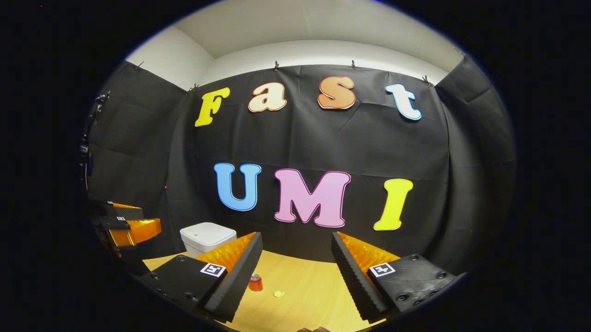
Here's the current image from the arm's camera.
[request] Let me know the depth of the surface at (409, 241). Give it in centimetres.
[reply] 52.9
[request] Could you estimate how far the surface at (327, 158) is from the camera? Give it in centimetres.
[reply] 64.9
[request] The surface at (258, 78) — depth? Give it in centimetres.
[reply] 78.0
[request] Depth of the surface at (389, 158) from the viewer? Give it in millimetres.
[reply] 572
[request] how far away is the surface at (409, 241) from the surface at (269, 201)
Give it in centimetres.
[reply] 82.5
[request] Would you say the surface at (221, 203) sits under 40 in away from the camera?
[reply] Yep
